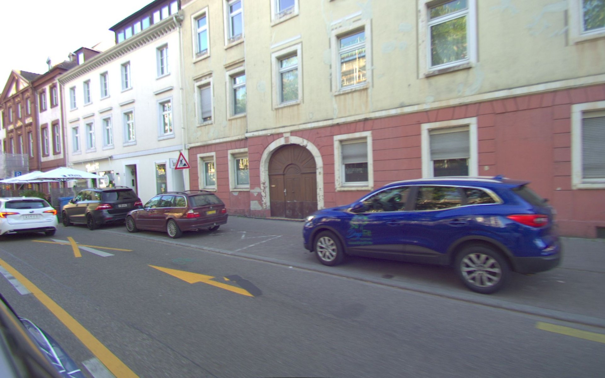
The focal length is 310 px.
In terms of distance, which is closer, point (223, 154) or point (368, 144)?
point (368, 144)

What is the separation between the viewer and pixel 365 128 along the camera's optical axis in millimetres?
10274

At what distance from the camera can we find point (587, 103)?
23.1ft

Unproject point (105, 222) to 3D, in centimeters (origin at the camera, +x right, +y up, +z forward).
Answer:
(-770, -134, 1257)

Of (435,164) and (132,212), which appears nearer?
(435,164)

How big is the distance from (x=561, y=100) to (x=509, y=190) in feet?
15.7

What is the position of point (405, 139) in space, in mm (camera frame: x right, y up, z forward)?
(3247, 1434, 9509)

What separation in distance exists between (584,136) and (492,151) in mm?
1792

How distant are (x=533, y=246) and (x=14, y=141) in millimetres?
41795

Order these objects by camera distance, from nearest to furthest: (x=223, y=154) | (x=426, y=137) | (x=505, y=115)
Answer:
(x=505, y=115), (x=426, y=137), (x=223, y=154)

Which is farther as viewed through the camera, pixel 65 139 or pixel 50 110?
pixel 50 110

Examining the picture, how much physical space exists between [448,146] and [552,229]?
5.27m

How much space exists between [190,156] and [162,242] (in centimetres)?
796

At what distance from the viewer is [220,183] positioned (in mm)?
15242

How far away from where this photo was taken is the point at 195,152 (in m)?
16.3

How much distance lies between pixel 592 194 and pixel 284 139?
9144 millimetres

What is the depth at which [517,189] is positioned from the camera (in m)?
4.31

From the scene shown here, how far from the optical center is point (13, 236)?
31.4 ft

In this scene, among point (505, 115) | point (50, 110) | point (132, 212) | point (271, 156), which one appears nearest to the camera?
point (505, 115)

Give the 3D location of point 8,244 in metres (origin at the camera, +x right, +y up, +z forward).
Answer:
(-9.04, -1.72, 9.84)

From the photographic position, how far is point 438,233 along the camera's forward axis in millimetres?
4745

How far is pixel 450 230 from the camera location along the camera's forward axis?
4624mm

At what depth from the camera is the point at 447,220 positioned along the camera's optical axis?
183 inches
